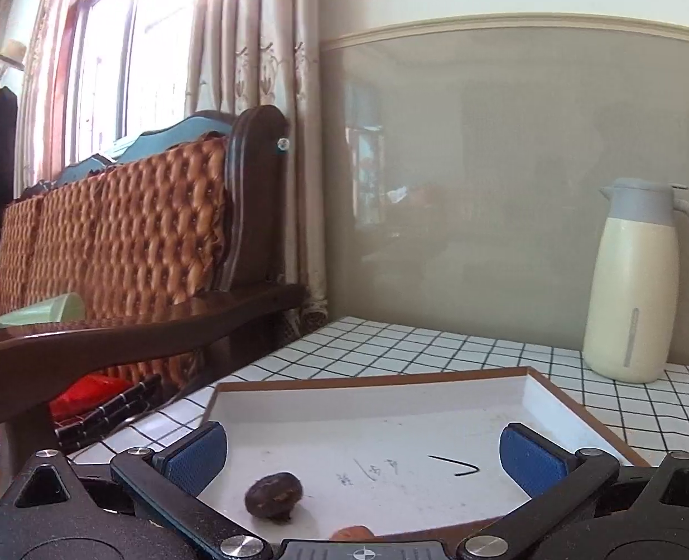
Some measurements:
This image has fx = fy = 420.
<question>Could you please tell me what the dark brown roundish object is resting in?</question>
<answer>It is resting in a shallow white tray with a brown rim.</answer>
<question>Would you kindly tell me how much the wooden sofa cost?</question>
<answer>I'm afraid I can't tell what the sofa cost from a photo.</answer>
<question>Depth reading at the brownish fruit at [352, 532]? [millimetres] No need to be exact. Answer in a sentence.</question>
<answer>Judging by eye, the brownish fruit at [352, 532] is 223 millimetres from the camera.</answer>
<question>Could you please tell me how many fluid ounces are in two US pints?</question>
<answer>There are 32 US fluid ounces in two US pints.</answer>
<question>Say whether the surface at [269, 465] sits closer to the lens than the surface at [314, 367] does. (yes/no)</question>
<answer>Yes</answer>
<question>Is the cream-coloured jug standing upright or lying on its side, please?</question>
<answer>The cream-coloured jug is standing upright.</answer>
